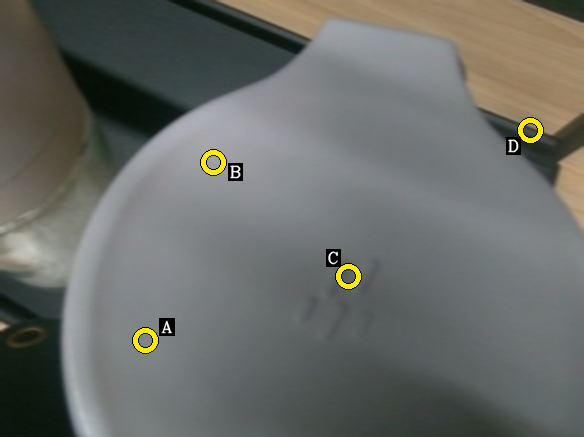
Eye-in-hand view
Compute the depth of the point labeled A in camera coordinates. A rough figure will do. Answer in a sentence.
The distance between the lens and the point labeled A is 0.06 metres.
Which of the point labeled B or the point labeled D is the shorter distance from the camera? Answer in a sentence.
Measured from the camera, the closer of the point labeled B and the point labeled D is the point labeled B.
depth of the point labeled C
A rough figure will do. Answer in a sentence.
The distance from the camera to the point labeled C comes out to 0.06 metres.
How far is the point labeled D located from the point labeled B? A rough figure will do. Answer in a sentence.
distance from the point labeled D to the point labeled B is roughly 0.23 metres
